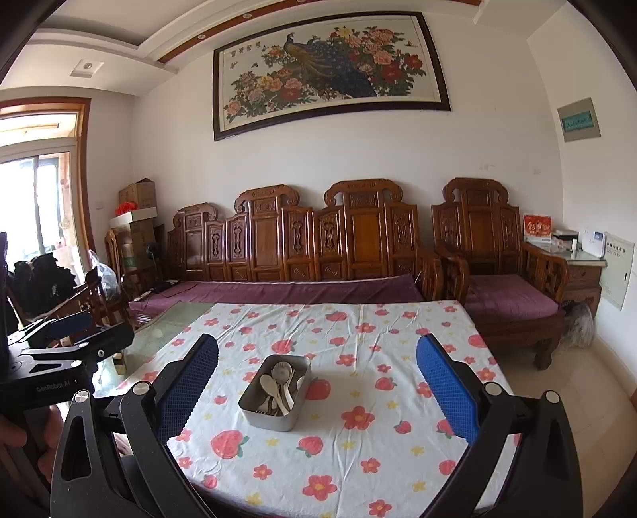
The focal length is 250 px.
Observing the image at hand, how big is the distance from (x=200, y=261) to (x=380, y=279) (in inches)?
56.43

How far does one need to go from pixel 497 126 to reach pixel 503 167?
0.32m

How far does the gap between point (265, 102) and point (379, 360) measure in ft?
5.98

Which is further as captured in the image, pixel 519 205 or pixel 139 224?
pixel 139 224

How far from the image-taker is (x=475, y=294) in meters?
1.05

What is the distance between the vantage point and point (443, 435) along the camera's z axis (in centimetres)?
35.1

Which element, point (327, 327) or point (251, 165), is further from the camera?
point (251, 165)

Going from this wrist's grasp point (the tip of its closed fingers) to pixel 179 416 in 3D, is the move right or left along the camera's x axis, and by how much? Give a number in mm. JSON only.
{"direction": "left", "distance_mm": 56}

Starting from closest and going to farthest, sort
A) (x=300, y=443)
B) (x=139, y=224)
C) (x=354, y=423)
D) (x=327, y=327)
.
(x=300, y=443)
(x=354, y=423)
(x=327, y=327)
(x=139, y=224)

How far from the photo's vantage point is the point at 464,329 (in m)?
0.68

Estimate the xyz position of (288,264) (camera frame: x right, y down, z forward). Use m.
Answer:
(-0.198, -0.031, 1.693)

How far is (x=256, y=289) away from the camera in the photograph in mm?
1560

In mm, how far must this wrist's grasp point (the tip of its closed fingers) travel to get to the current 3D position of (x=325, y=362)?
563

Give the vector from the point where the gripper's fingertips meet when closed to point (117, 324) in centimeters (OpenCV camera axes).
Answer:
(-14.5, 0.4, 0.1)

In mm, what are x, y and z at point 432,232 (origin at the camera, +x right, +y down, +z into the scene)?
(777, -244, 1507)

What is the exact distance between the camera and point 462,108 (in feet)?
3.97

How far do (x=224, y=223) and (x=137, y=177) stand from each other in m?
1.35

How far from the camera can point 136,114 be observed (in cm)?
177.8

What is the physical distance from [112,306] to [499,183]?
9.968ft

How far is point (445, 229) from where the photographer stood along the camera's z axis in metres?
1.43

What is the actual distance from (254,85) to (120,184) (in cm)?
169.6

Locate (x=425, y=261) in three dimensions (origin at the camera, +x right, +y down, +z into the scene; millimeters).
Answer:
(559, -38, 1178)

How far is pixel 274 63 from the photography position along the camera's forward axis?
1380 mm

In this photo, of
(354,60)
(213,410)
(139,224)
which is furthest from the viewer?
(139,224)

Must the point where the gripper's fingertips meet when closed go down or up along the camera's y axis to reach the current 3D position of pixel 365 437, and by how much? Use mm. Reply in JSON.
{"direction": "down", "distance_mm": 292}

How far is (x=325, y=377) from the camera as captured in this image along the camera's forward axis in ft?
1.92

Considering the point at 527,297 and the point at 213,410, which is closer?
the point at 213,410
